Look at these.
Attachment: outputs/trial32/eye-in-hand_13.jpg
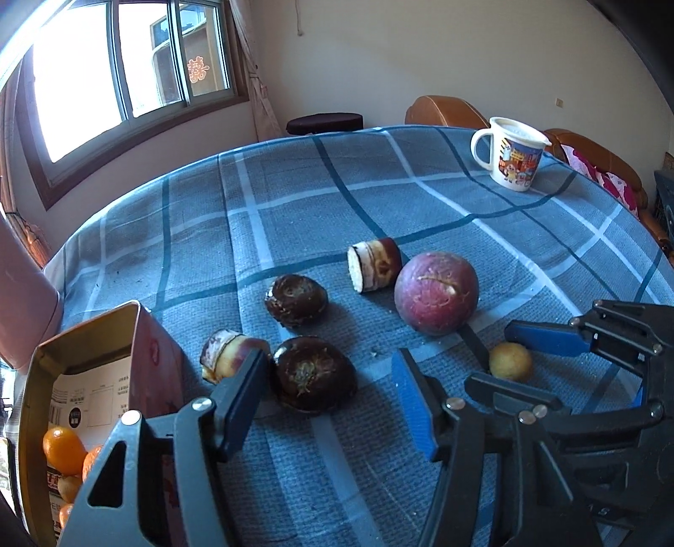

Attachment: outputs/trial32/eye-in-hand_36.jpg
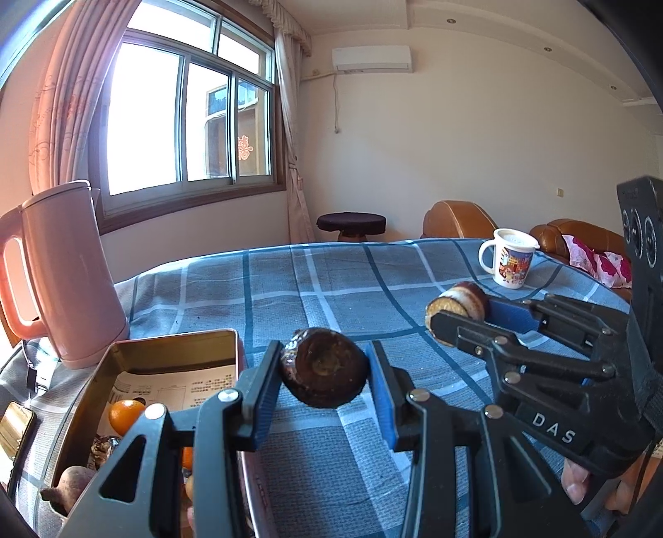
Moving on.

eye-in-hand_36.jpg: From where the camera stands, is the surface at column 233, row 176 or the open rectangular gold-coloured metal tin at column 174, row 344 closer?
The open rectangular gold-coloured metal tin at column 174, row 344

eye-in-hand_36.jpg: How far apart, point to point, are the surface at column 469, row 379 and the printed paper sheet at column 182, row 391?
28.0 cm

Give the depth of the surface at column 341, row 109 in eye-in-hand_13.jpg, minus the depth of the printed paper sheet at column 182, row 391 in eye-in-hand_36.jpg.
171.2 cm

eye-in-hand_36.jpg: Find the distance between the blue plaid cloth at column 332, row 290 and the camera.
37.4 cm

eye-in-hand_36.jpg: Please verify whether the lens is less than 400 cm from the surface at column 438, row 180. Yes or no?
Yes

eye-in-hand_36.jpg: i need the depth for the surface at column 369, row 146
219.5 cm

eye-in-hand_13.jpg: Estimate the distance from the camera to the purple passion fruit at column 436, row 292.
12.0 cm

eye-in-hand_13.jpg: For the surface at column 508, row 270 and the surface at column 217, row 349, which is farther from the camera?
The surface at column 508, row 270

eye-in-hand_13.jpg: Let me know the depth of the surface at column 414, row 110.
132.8 cm

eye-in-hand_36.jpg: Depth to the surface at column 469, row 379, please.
20.9 cm

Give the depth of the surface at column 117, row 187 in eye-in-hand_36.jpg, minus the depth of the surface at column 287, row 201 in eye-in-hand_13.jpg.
55.0 cm

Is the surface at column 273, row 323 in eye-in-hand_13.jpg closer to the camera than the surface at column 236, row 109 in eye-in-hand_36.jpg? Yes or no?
Yes

